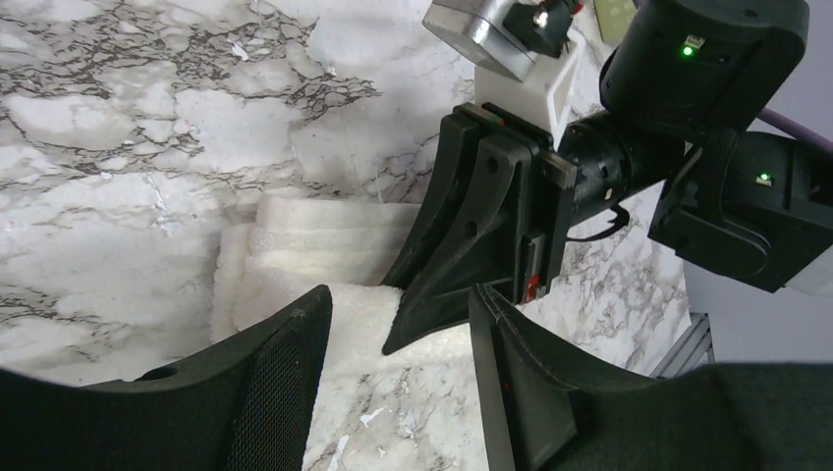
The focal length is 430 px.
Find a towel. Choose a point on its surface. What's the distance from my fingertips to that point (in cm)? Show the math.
Where the fingertips would meet: pixel (399, 293), depth ≈ 14.9 cm
Towel: pixel (313, 242), depth ≈ 22.8 cm
Forward = object depth - fingertip depth = 22.8 - 14.9 = 7.9 cm
Right of the fingertips ≈ -5.0 cm
Down from the fingertips ≈ -1.7 cm
Total distance = √(forward² + right² + down²) = √(7.9² + (-5.0)² + (-1.7)²) = 9.5 cm
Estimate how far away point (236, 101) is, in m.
0.220
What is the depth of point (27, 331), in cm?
16.3
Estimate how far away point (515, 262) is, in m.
0.219
